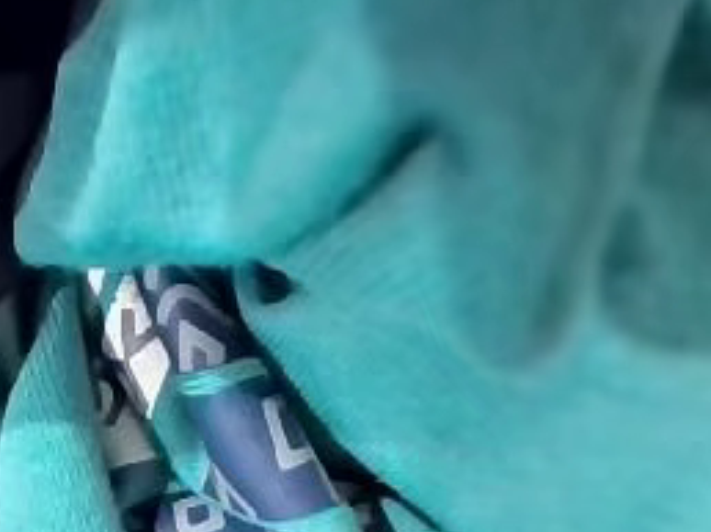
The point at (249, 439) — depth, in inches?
Depth: 2.7 inches.
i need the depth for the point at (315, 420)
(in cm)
About 7.0 centimeters from the camera.
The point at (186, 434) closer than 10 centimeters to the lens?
yes
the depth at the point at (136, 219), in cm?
Looks like 5.5 centimeters.
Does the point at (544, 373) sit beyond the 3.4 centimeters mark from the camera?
yes
